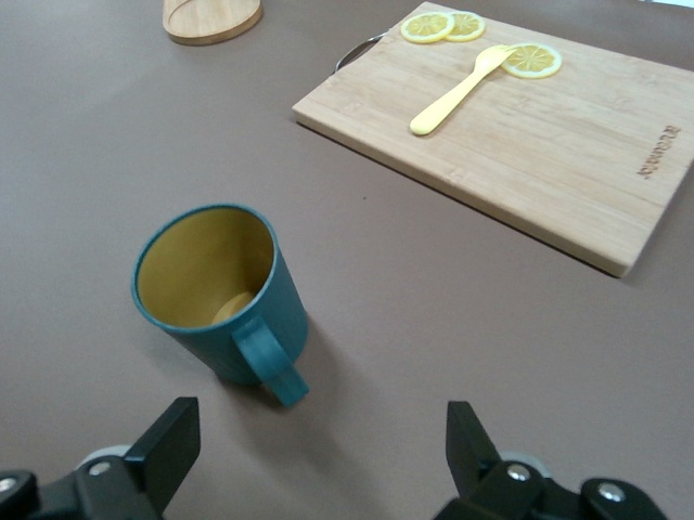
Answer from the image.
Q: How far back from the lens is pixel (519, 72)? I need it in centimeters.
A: 41 centimeters
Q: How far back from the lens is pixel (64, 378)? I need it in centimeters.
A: 30 centimeters
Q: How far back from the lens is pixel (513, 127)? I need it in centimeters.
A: 37 centimeters
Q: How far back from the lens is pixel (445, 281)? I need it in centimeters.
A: 31 centimeters
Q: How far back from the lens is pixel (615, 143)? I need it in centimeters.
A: 35 centimeters
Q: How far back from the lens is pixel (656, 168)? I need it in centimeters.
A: 33 centimeters
